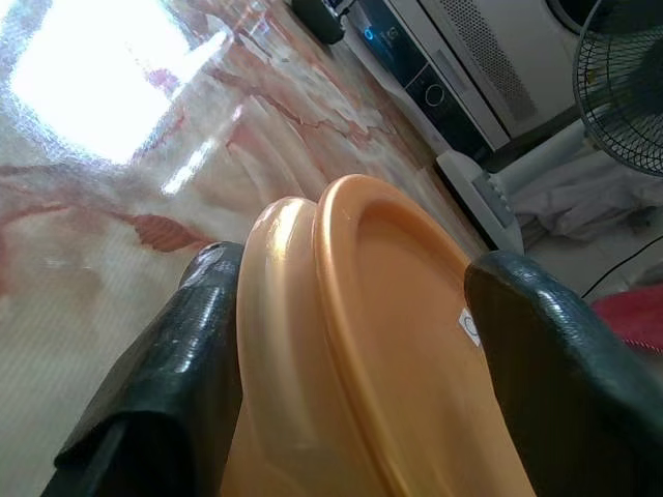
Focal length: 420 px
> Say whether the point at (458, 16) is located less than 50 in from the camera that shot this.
yes
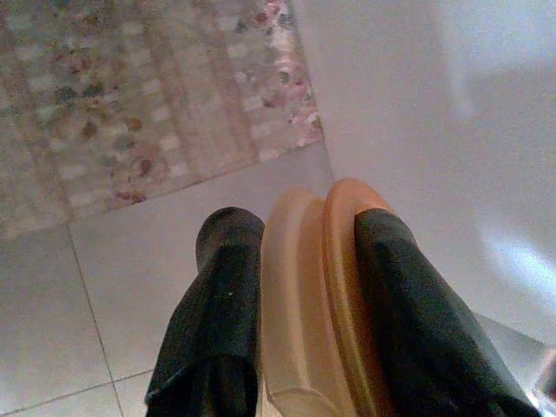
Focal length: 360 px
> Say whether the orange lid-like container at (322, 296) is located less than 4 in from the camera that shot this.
yes
